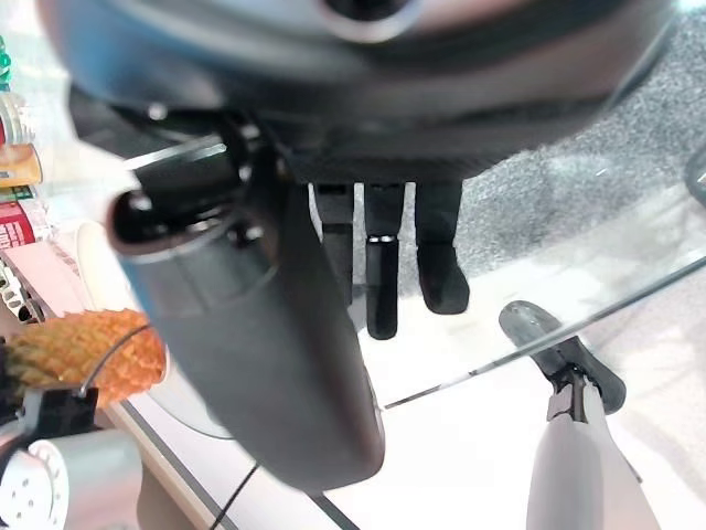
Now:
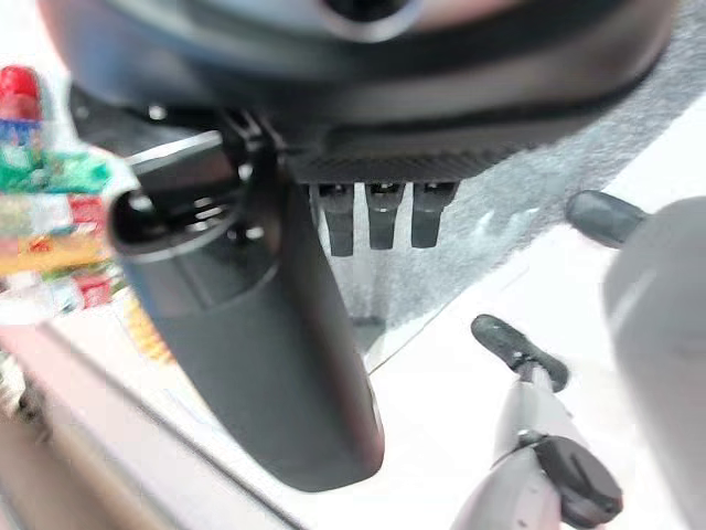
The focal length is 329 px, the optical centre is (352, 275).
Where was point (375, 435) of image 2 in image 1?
on the gripper
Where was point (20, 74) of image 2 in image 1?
out of view
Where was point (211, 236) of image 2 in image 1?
on the gripper
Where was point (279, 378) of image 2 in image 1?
on the gripper
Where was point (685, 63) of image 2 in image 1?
out of view
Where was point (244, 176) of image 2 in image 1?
on the gripper
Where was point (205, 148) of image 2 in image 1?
moved
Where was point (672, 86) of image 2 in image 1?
out of view
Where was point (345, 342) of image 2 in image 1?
on the gripper
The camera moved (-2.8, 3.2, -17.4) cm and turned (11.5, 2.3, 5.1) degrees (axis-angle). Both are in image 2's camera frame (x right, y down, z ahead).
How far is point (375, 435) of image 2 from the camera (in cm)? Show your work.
Same point in image 1: it moves with the camera, so can't triangulate
Depth ≈ 7.9 cm
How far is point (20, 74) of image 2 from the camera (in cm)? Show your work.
Same point in image 1: out of view, so can't triangulate
Depth ≈ 61.7 cm
